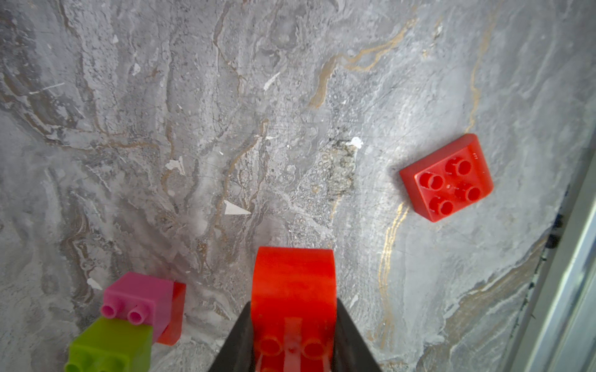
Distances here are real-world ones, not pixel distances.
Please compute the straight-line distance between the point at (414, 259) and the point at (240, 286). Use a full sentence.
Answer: Measured point to point, the point at (414, 259) and the point at (240, 286) are 5.1 inches apart.
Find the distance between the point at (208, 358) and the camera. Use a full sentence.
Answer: From the lens, the point at (208, 358) is about 6.9 inches away.
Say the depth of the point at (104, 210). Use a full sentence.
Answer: From where the picture was taken, the point at (104, 210) is about 6.0 inches away.
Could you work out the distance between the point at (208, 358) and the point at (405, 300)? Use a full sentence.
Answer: The vector from the point at (208, 358) to the point at (405, 300) has a length of 6.5 inches.
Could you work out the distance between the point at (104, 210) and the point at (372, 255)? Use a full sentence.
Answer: A straight line from the point at (104, 210) to the point at (372, 255) would be 7.8 inches long.
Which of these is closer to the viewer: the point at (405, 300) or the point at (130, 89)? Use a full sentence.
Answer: In this photo, of the point at (405, 300) and the point at (130, 89), the one closer to the camera is the point at (130, 89).
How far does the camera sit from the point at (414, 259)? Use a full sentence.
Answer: Measured from the camera, the point at (414, 259) is 5.9 inches away.
